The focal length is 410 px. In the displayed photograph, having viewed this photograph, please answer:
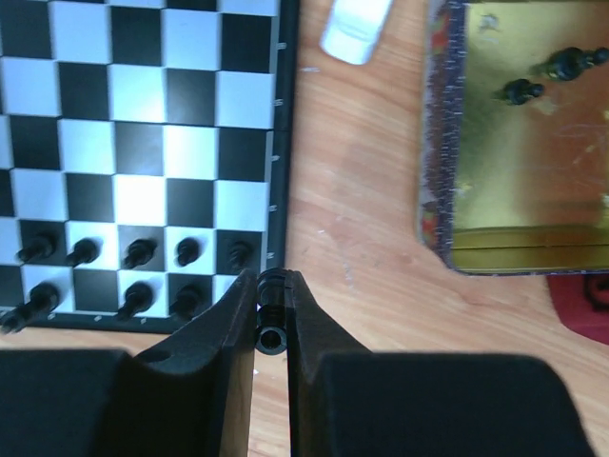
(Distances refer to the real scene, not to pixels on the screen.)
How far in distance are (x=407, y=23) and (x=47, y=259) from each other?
10.76 inches

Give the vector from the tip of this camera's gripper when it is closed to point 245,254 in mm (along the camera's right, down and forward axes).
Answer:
(-27, -2, 113)

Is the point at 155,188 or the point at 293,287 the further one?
the point at 155,188

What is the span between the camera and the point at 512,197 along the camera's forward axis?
0.917 feet

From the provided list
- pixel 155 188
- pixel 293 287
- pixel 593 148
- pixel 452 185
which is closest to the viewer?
pixel 293 287

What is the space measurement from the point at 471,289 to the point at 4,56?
1.099 ft

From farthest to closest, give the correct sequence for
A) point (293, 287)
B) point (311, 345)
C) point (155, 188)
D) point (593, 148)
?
1. point (593, 148)
2. point (155, 188)
3. point (293, 287)
4. point (311, 345)

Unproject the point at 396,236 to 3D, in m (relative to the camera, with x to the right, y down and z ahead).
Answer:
(0.063, 0.006, 0.286)

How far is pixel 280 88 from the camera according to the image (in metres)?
0.241

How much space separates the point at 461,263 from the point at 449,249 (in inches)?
0.79

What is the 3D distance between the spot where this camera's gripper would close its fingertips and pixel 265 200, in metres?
0.116

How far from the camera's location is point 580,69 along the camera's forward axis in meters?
0.250

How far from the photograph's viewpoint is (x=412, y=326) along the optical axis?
0.305 metres

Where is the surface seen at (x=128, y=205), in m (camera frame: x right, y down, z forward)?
(-0.111, -0.015, 0.253)

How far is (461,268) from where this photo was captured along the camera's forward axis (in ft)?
0.781

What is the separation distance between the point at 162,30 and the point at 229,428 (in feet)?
0.741

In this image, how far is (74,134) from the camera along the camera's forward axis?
0.789 feet

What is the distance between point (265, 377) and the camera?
310 millimetres

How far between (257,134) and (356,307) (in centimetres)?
14.2

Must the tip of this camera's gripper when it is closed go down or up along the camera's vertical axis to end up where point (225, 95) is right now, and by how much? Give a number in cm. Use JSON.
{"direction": "up", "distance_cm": 9.7}

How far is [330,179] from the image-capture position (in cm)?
27.3

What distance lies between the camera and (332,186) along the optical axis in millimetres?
274

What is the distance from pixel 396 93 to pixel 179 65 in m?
0.134

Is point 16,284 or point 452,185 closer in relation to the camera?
point 452,185

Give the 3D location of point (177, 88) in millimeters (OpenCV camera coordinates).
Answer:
(-75, -83, 237)

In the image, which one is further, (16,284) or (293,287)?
(16,284)

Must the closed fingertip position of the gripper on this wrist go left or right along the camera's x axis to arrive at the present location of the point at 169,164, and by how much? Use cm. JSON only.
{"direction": "left", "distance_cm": 7.1}
